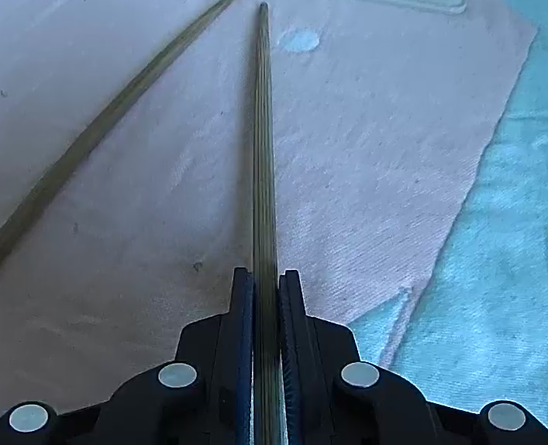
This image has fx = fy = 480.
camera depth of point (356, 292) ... 5.6in.
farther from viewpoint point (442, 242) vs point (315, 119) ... Point (315, 119).
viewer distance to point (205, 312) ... 5.5in.
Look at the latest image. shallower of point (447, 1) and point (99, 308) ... Point (99, 308).
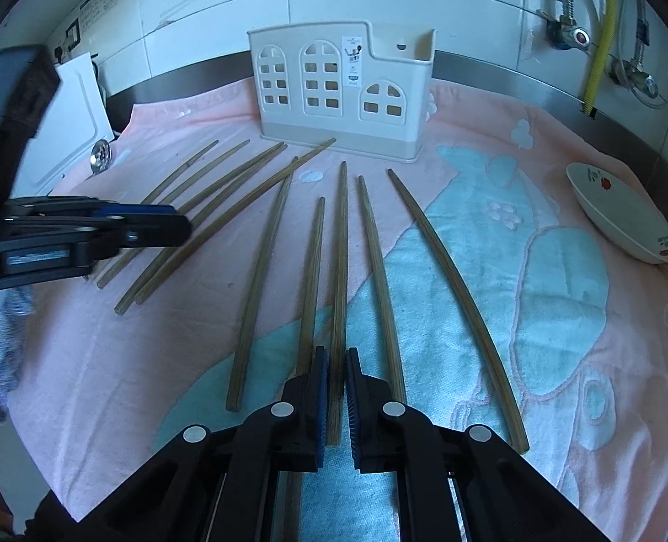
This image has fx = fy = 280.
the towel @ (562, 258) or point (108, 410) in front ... Point (108, 410).
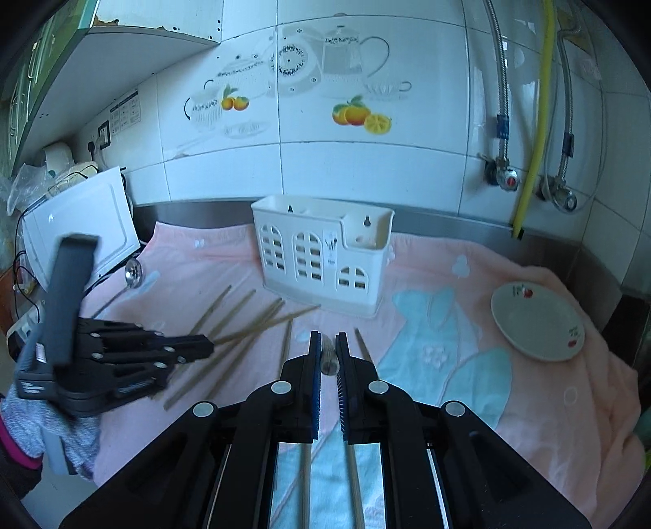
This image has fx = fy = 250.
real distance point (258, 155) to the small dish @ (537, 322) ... 23.0in.
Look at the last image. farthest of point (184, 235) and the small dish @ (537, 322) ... Point (184, 235).
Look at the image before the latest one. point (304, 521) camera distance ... 3.1in.
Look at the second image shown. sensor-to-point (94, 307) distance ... 5.9in.
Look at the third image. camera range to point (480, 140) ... 12.4in.
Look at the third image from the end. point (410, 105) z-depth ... 7.6in.
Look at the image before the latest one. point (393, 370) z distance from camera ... 4.8in.
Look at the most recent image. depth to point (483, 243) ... 15.0in.
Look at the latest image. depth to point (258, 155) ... 17.0in.
